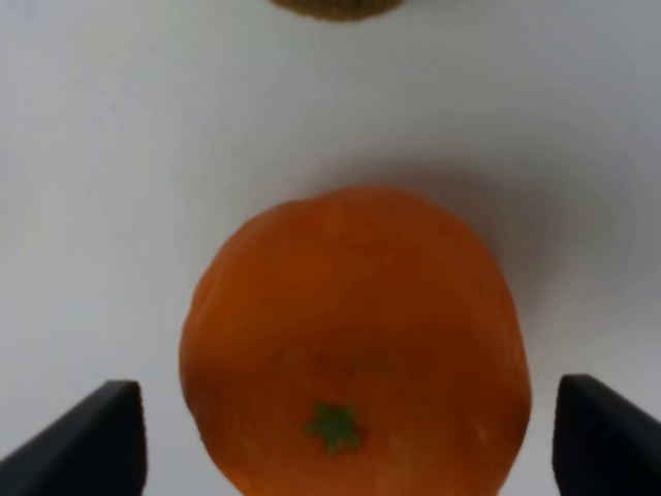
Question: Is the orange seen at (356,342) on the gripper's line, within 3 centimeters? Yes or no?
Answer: yes

